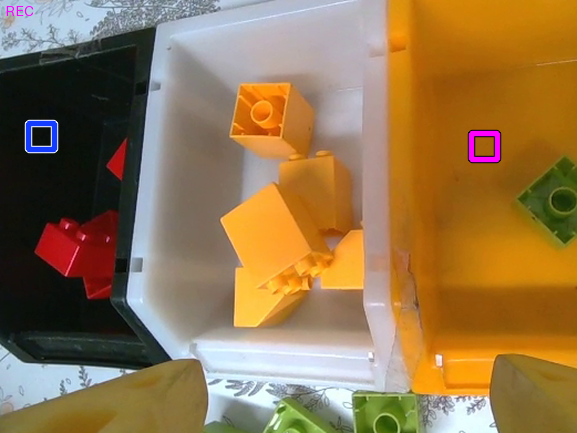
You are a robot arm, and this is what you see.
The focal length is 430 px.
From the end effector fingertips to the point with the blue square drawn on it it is 11.0 inches.
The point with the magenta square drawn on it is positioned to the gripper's right.
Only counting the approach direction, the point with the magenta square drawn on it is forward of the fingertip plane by 6.1 inches.
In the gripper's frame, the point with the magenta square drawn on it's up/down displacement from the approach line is 0.2 inches up.
